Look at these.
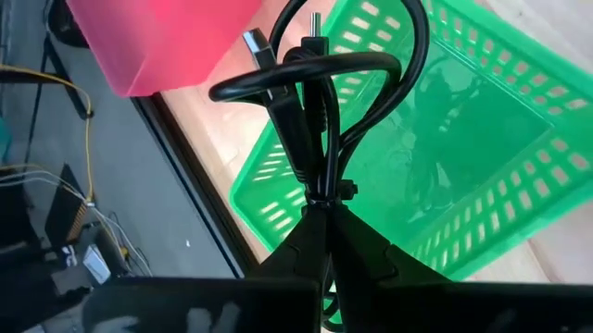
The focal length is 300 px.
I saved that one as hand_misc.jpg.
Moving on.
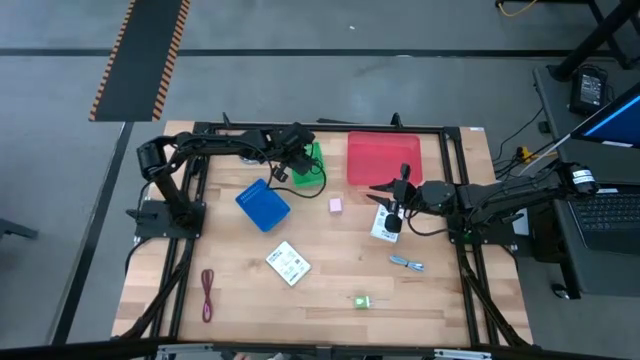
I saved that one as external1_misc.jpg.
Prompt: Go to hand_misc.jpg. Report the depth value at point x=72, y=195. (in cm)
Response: 280.4 centimetres

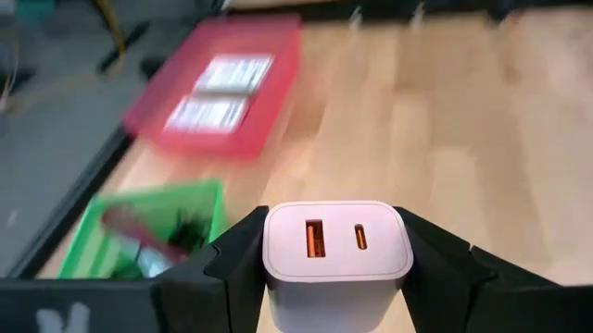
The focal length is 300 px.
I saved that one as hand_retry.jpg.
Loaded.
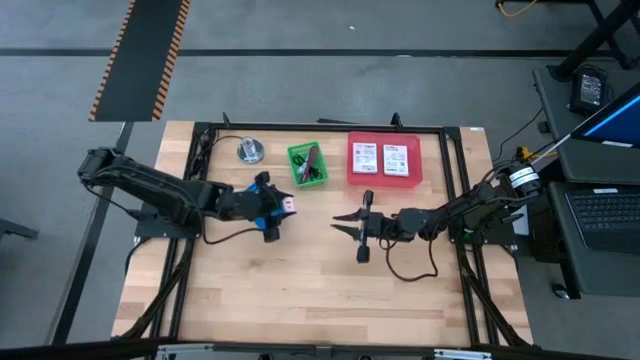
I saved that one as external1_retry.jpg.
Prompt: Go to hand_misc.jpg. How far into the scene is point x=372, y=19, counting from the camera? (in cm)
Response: 14.1 centimetres

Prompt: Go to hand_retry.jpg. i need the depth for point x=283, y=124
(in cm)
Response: 42.8 centimetres

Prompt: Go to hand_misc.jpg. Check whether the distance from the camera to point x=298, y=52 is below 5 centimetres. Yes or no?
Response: No

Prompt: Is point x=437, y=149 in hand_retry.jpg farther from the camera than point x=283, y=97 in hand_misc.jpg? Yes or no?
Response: Yes

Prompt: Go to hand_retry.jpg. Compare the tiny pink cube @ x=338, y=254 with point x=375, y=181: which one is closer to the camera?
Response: The tiny pink cube @ x=338, y=254

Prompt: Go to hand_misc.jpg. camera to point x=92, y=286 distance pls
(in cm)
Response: 271.5 centimetres

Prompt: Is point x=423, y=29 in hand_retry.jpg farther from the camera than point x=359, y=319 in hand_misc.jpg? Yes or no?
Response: Yes

